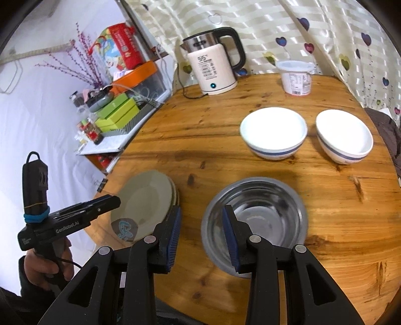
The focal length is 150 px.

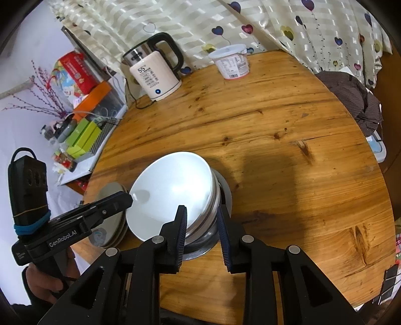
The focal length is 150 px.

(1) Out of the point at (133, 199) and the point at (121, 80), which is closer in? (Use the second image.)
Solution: point at (133, 199)
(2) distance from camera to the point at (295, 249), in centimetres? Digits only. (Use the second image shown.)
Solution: 6.3
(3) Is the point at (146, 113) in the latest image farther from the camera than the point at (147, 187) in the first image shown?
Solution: yes
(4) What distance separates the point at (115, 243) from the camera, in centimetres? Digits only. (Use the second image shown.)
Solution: 22.9
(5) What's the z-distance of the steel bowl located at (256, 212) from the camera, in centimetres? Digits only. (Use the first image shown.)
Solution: 20.4
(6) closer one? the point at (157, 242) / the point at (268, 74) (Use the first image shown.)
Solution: point at (157, 242)
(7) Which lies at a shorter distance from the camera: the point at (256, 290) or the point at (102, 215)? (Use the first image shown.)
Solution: point at (256, 290)
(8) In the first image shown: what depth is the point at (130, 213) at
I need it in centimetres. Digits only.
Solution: 26.9
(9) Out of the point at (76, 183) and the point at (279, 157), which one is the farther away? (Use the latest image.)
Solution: point at (76, 183)
